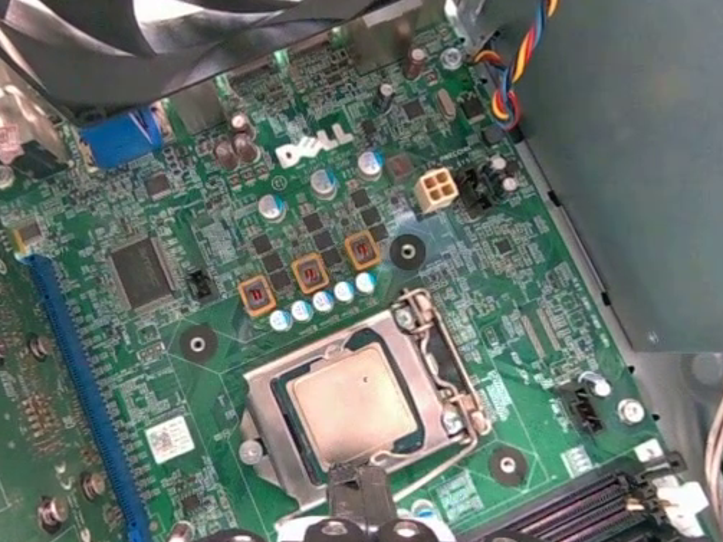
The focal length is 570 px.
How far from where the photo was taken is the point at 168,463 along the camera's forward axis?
0.177m

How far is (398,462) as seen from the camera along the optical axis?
0.179m

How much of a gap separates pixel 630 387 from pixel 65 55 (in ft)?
0.624

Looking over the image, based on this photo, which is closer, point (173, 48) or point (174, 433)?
point (173, 48)

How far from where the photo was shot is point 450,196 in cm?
18.4

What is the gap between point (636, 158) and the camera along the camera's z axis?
160mm

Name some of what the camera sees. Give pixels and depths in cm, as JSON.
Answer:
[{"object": "cpu", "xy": [352, 407], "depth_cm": 17.8}]

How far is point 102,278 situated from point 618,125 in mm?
164

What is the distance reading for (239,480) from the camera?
0.178 meters

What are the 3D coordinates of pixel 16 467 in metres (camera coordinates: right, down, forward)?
(-0.078, 0.045, 0.123)

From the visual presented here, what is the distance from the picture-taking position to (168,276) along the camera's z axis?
184mm

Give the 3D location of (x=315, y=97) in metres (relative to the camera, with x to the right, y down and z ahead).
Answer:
(-0.016, -0.061, 0.198)

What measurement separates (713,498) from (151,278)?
7.72 inches

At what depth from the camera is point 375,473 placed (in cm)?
13.6

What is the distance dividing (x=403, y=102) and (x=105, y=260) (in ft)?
0.379

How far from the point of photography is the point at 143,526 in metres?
0.166

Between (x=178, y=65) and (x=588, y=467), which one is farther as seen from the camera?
(x=588, y=467)
